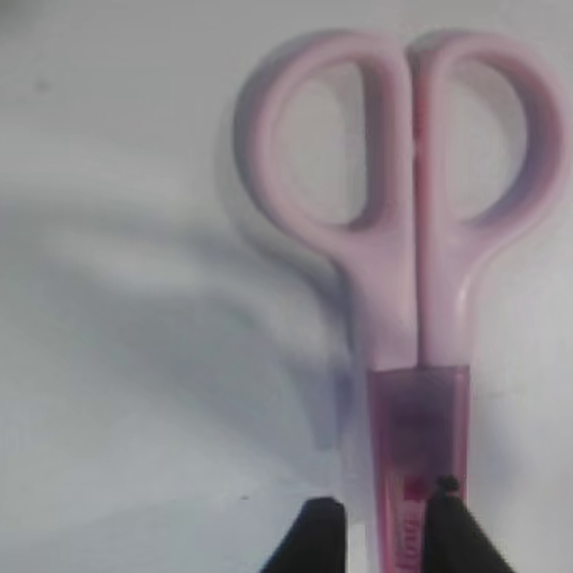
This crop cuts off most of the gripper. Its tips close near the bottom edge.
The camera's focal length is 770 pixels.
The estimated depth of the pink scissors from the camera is 13.2 cm.
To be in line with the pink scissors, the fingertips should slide 0.5 cm right.
